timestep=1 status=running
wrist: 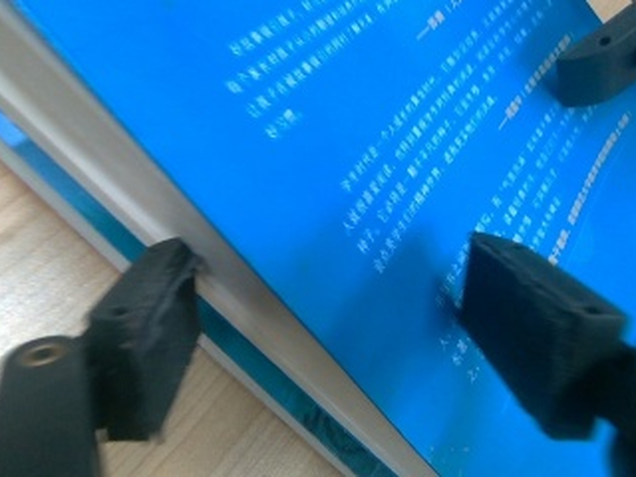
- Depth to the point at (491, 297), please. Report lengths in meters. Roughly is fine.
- 0.09 m.
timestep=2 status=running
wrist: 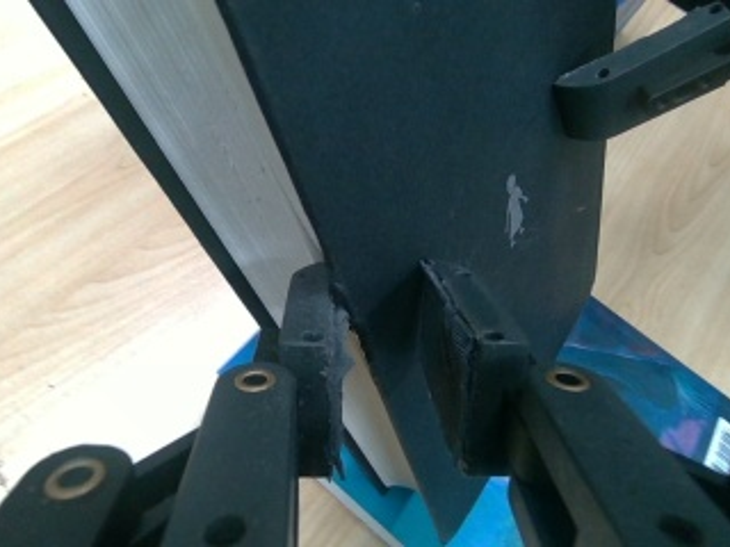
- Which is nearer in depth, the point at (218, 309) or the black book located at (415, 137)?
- The black book located at (415, 137).
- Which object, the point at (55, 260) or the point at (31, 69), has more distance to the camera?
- The point at (31, 69).
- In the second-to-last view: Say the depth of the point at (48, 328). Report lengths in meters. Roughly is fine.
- 0.15 m.
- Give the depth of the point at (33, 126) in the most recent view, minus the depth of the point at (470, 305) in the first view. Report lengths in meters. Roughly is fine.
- 0.18 m.
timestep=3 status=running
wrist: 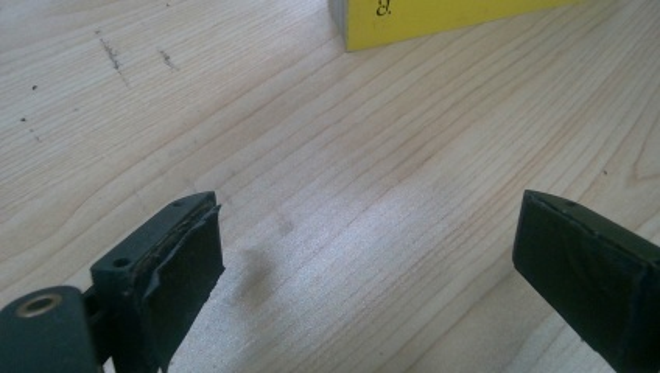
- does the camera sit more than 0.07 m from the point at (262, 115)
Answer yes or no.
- Yes.
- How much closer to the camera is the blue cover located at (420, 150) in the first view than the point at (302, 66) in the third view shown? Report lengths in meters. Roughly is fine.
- 0.03 m.
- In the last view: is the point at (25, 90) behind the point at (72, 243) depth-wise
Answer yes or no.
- Yes.
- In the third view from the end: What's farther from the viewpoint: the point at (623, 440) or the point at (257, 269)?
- The point at (257, 269).
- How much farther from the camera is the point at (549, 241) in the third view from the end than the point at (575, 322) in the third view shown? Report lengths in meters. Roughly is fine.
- 0.08 m.
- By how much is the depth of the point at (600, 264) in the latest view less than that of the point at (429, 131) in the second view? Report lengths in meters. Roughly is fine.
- 0.03 m.
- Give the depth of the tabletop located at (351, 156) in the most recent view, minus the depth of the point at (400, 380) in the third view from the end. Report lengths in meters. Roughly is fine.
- 0.03 m.
